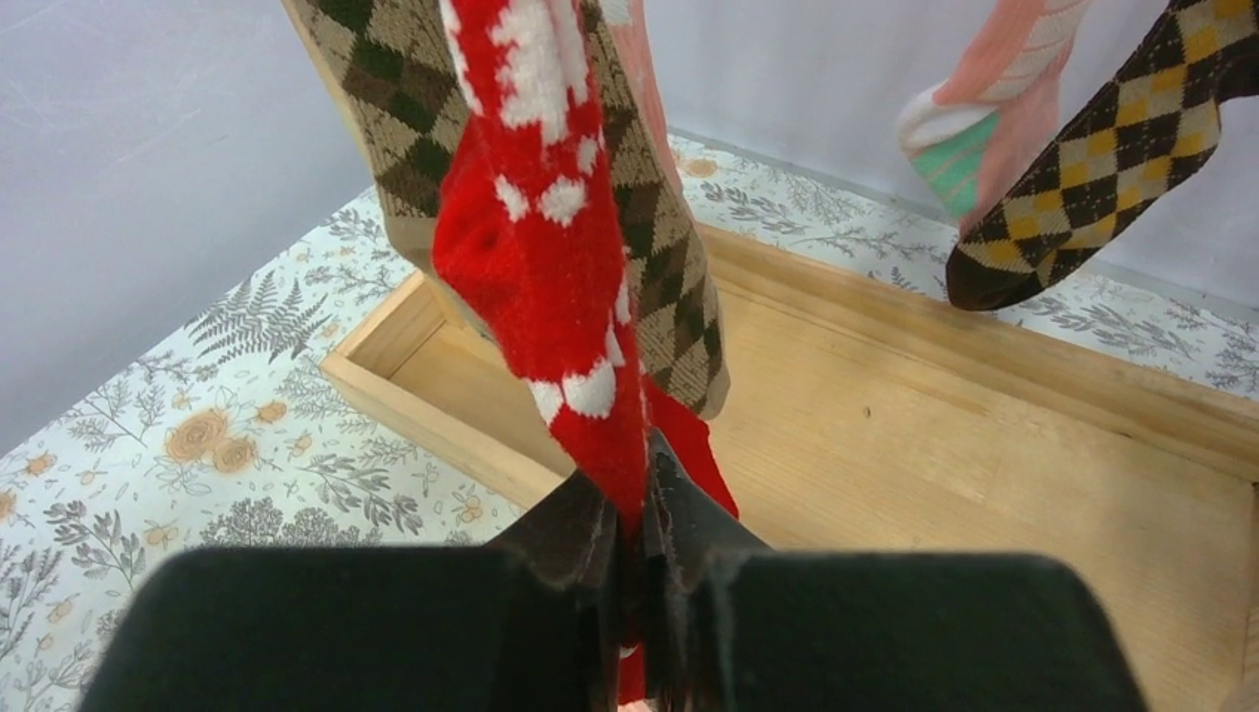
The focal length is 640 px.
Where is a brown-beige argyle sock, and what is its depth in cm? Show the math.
Location: (1135, 144)
Edge pixels: (1070, 122), (1156, 198)
Size in the image = sqrt((1156 - 1070)^2 + (198 - 122)^2) = 115 px
Actual size ≈ 5.0 cm
Distance from the camera = focal length * actual size / size in the image = 640 * 5.0 / 115 = 27.8 cm
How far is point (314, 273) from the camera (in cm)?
56.4
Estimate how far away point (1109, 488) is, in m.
0.37
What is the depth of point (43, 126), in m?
0.46
